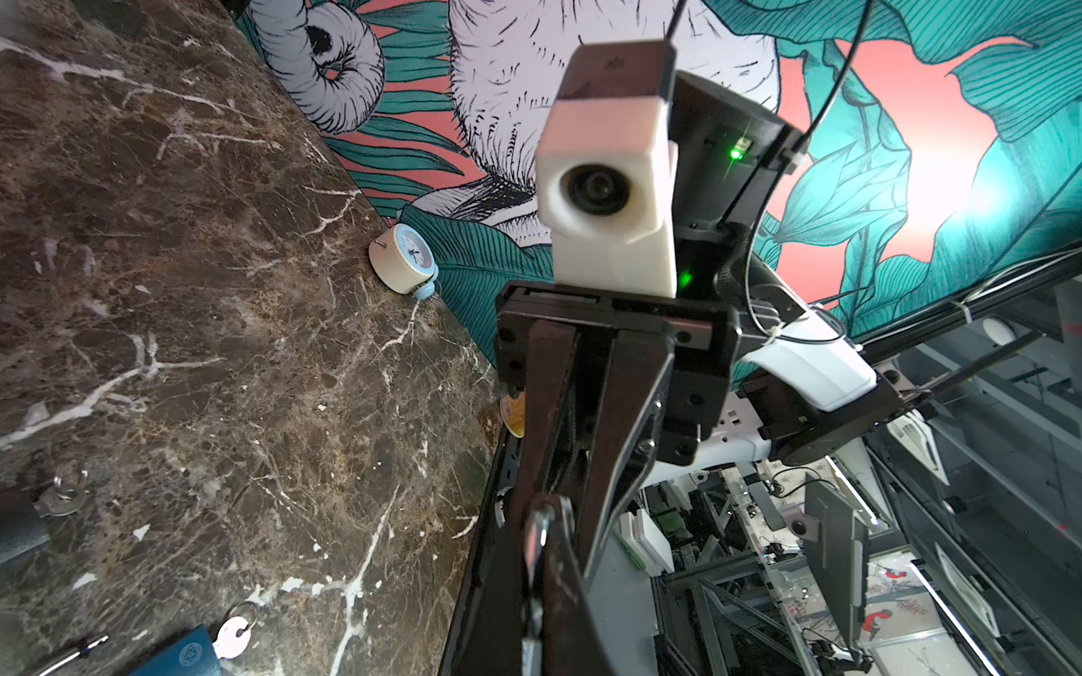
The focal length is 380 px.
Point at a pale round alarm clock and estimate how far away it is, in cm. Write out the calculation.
Pixel: (404, 258)
Edge pixels: (383, 283), (429, 247)
Size in pixels = √((429 - 383)² + (283 - 247)²) = 58 px
Real size ≈ 8.6 cm
Depth = focal length · real size / size in pixels = 380 · 8.6 / 58 = 56.3 cm
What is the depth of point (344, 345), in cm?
42.8
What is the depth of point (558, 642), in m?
0.06
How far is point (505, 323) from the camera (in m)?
0.16
